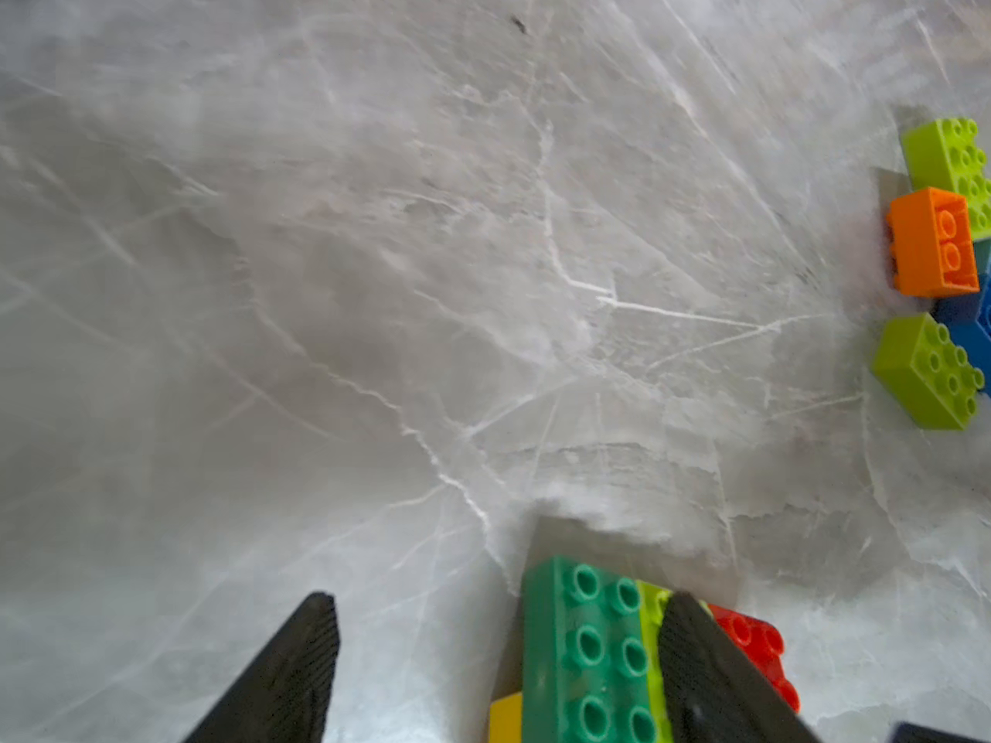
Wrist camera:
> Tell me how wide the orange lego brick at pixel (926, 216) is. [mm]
41
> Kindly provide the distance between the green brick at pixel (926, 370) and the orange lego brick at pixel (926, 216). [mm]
76
